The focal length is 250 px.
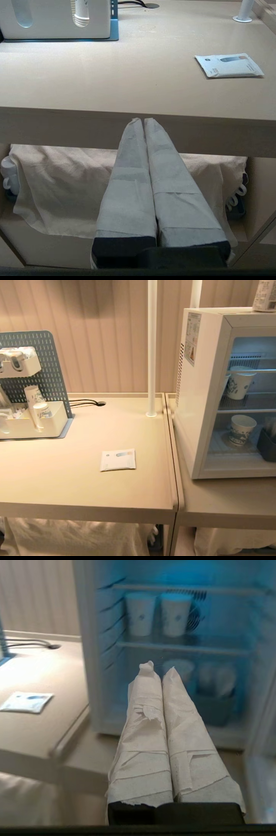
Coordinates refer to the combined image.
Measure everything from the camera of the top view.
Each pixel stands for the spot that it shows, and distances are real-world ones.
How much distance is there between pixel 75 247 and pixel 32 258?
0.858 ft

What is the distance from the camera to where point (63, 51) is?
59.7 cm

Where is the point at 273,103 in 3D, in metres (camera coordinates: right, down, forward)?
(0.245, -0.062, 0.471)

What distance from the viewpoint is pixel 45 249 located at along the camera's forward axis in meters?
0.899

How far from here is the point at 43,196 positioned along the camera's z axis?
0.784 meters

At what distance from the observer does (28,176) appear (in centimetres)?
75.3

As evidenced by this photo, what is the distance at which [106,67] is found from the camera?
54.2cm

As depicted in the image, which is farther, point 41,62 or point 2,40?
point 2,40

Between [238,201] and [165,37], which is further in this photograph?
[238,201]

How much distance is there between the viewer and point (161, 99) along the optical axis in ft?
1.527

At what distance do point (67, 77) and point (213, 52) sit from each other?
1.159 feet

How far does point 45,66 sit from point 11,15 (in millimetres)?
181

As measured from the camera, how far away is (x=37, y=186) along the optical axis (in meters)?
0.768

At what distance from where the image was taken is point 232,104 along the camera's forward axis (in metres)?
0.463

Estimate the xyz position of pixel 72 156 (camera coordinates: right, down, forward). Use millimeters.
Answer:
(-206, 57, 769)

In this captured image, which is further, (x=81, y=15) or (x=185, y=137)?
(x=81, y=15)

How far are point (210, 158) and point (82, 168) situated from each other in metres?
0.378
